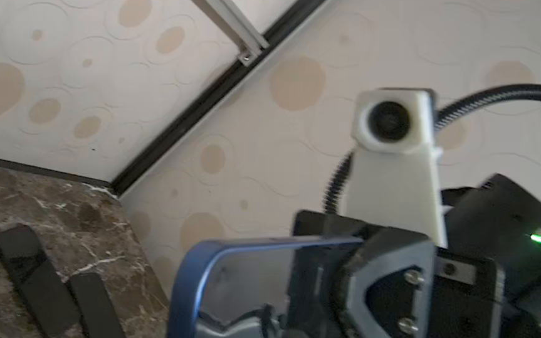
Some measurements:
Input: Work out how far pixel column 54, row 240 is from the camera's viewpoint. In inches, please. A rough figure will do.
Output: 24
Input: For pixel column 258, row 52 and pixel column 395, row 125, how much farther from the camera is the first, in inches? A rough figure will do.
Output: 24
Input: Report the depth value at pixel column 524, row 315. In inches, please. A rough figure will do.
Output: 13
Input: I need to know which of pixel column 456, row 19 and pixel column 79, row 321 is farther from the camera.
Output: pixel column 456, row 19
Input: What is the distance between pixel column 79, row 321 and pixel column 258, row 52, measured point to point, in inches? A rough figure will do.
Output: 23
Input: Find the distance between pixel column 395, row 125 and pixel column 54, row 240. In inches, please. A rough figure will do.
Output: 22
